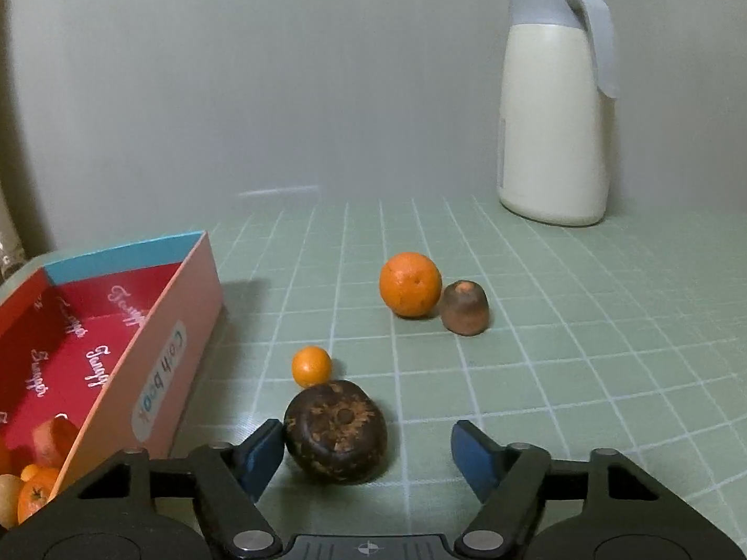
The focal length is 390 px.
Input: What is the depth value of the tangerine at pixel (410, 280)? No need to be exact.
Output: Approx. 9 inches.
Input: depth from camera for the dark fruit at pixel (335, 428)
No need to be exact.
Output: Approx. 6 inches.
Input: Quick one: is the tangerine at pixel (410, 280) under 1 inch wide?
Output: Nope.
